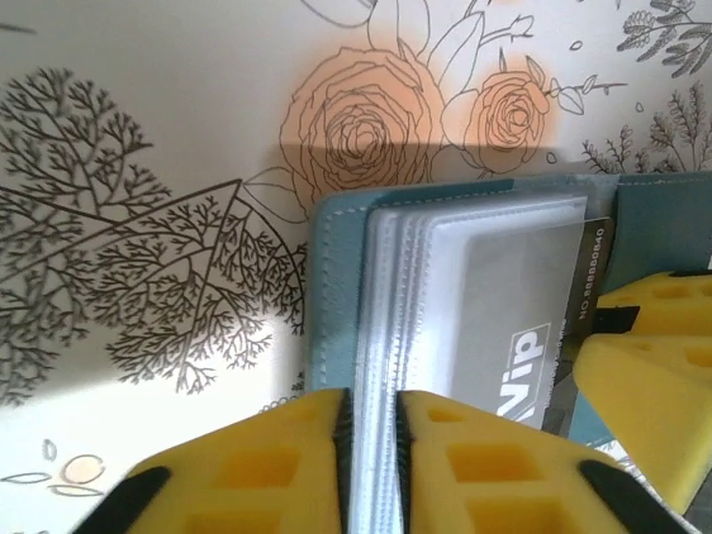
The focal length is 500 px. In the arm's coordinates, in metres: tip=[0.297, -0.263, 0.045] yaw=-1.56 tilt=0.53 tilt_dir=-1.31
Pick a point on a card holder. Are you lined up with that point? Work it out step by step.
Card holder: at (332, 270)
Going straight down, the gripper lands at: (334, 366)
Gap right in the image ~ 0.001 m
Gap up in the image ~ 0.022 m
Image right, in the arm's axes = (cos(yaw), sin(yaw)) = (cos(-1.56), sin(-1.56)) = (0.011, -1.000)
Image up, in the arm's axes = (-sin(yaw), cos(yaw)) = (1.000, 0.011)
Move = gap right * image right + gap up * image up = 0.001 * (0.011, -1.000) + 0.022 * (1.000, 0.011) = (0.022, -0.001) m
Goal = tip + move = (0.297, -0.263) + (0.022, -0.001) = (0.319, -0.264) m
Length of the move = sqrt(0.022**2 + (-0.001)**2) = 0.022 m
Lined up (within 0.02 m)? 0.022 >= 0.02, so no
